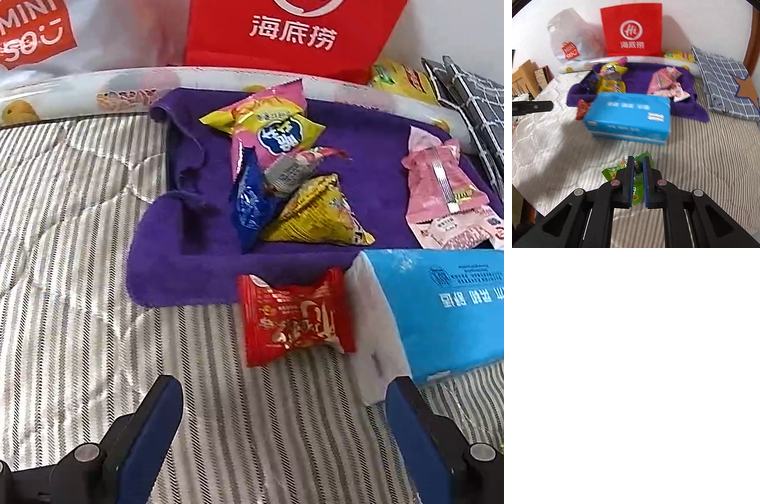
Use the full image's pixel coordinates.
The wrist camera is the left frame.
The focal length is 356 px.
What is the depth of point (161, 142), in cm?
29.9
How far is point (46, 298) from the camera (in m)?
0.199
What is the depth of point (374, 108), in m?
0.361
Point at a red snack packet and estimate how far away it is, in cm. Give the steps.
Position in the image: (294, 319)
Opposite edges: (243, 322), (351, 309)
Span in the image = √((351 − 243)² + (322 − 309)²) = 109 px
True span ≈ 6.8 cm
Distance from the camera = focal length × true span / span in the image = 356 × 6.8 / 109 = 22.2 cm
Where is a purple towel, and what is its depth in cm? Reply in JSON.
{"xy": [187, 247], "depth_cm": 21.0}
